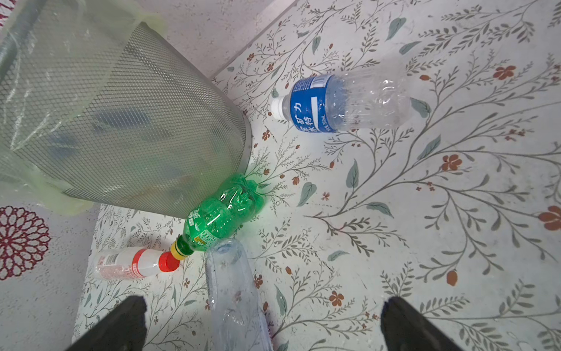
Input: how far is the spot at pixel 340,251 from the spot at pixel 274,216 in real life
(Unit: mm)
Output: 101 millimetres
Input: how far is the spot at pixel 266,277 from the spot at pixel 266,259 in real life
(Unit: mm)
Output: 20 millimetres
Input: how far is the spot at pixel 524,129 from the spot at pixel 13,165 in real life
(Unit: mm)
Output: 446 millimetres
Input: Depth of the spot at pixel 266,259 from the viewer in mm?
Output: 323 millimetres
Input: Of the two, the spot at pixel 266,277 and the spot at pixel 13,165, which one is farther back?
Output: the spot at pixel 266,277
